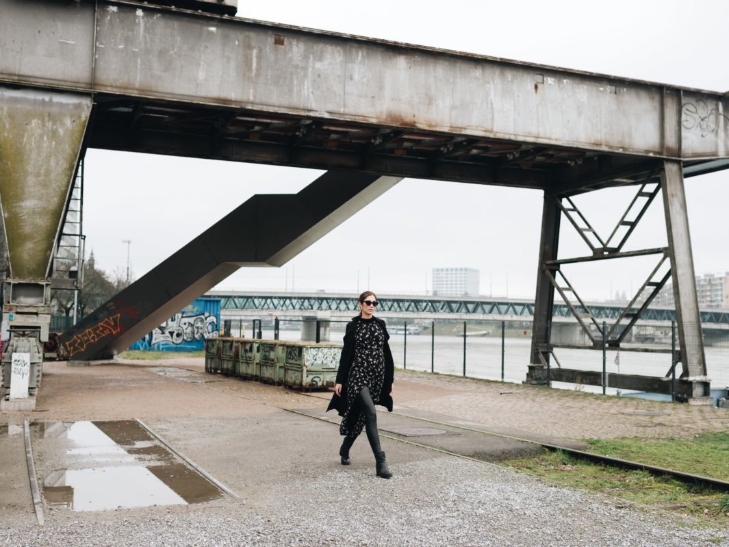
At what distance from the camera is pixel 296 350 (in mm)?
17821

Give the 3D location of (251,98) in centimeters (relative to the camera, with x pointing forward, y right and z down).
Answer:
(1407, -227, -351)

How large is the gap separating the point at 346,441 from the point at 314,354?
373 inches

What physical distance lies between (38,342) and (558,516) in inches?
421

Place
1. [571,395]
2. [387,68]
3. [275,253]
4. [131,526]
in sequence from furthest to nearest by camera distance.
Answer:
1. [275,253]
2. [571,395]
3. [387,68]
4. [131,526]

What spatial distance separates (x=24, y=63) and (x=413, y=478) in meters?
10.5

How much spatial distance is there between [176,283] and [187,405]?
10378 millimetres

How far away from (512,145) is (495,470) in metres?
10.4

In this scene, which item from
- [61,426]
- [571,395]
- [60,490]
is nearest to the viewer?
[60,490]

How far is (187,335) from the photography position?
1652 inches

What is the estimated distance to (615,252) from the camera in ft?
61.1

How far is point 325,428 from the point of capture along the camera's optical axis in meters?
10.9

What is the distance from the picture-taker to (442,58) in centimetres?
1554

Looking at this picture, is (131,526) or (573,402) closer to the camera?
(131,526)

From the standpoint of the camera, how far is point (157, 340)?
137 feet

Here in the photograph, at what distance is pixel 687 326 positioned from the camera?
16847 millimetres

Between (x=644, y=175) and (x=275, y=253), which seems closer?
(x=644, y=175)

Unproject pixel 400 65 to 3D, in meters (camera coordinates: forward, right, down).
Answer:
(15.14, 0.77, -4.50)

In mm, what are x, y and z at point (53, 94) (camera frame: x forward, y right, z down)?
(12998, -5780, -3323)

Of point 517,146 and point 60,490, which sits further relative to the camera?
point 517,146

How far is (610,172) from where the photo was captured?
60.8 feet

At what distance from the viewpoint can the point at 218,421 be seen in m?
11.6

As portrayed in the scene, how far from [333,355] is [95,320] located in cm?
1243
